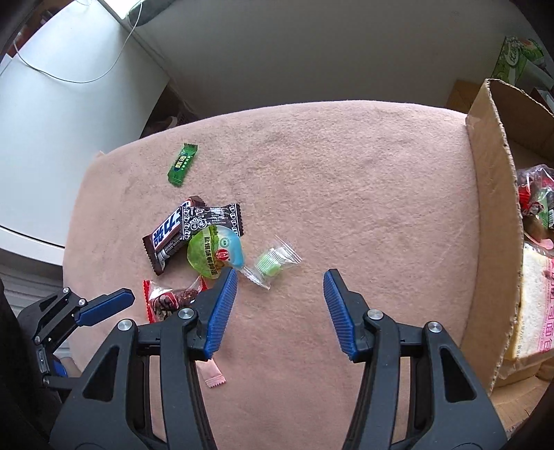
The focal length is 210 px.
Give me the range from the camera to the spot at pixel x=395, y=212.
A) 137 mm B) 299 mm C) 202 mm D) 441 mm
A
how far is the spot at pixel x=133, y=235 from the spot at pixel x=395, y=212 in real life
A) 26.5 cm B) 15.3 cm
A
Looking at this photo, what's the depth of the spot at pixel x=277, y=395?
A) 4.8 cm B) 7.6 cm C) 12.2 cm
C
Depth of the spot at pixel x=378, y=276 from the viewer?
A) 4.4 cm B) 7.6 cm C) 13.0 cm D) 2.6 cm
C
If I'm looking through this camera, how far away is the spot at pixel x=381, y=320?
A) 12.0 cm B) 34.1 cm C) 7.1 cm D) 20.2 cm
C
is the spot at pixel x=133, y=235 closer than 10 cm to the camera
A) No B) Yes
A
